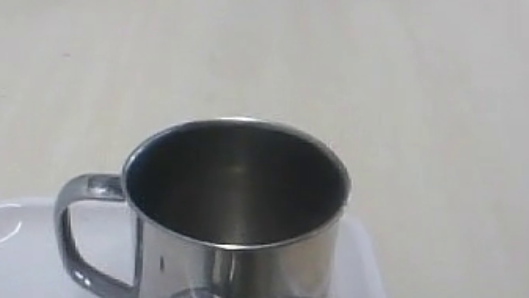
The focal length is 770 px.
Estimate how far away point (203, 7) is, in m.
0.624
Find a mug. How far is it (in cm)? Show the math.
Position in the image: (237, 199)
Endpoints: (78, 283), (346, 170)
Size in pixels = sqrt((346 - 78)**2 + (283 - 170)**2) = 291 px
Physical size ~ 11.0 cm
Distance from the camera = focal length * physical size / size in pixels = 770 * 11.0 / 291 = 29.1 cm
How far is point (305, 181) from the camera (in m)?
0.298
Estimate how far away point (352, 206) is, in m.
0.406
